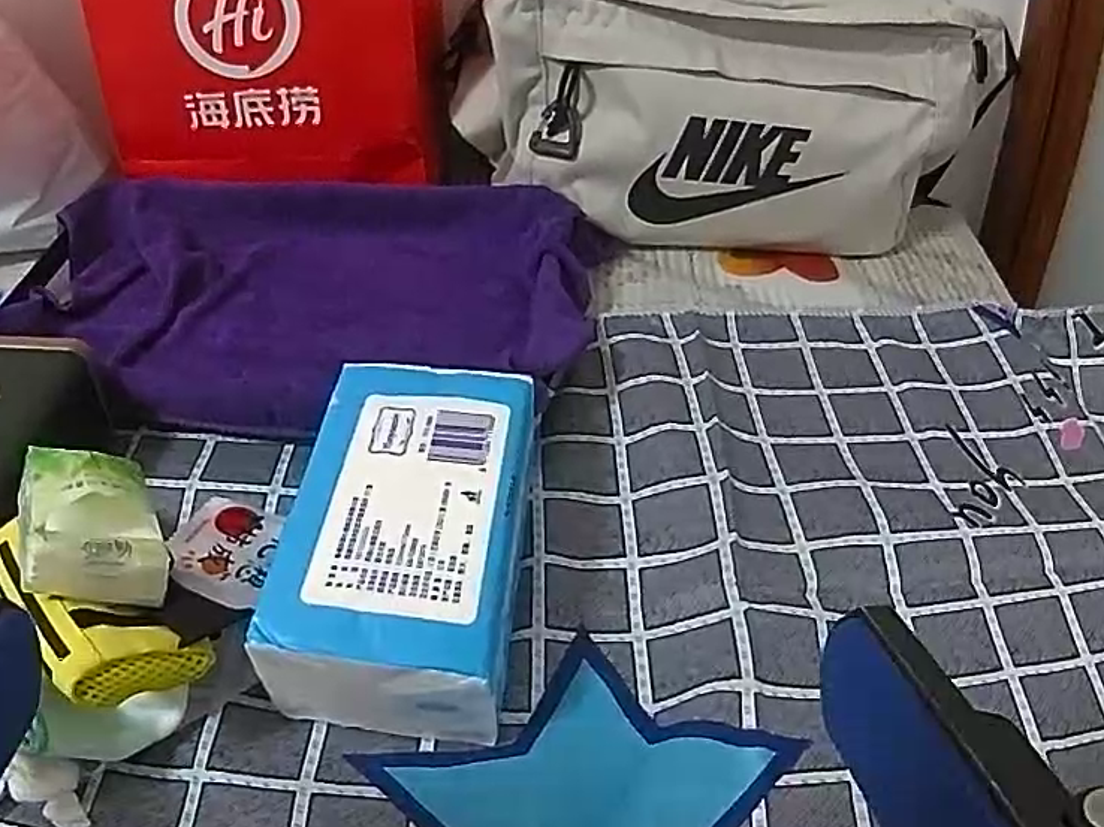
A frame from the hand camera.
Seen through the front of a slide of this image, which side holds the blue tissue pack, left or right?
left
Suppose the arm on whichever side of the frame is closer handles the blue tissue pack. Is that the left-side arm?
yes
